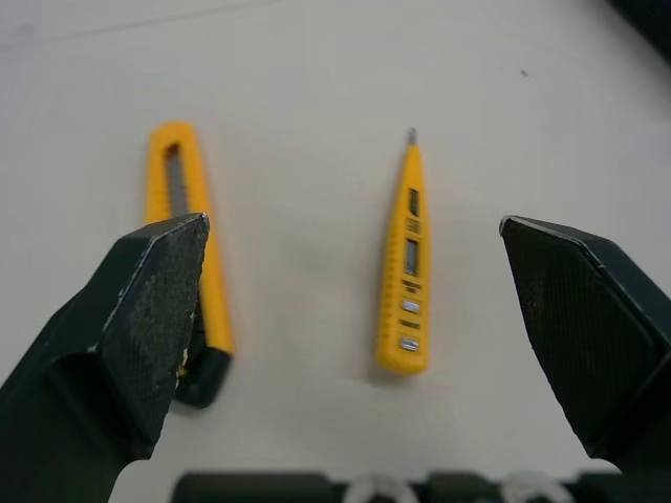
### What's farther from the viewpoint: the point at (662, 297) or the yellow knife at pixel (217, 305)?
The yellow knife at pixel (217, 305), it's more distant.

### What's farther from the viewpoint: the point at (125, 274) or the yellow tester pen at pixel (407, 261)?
The yellow tester pen at pixel (407, 261), it's more distant.

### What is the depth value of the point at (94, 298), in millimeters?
About 61 millimeters from the camera.

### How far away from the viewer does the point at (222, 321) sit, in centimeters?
15.6 centimeters from the camera.

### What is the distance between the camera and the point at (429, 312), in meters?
It's roughly 0.155 meters from the lens.

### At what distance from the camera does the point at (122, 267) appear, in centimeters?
The point at (122, 267) sits about 6.5 centimeters away.

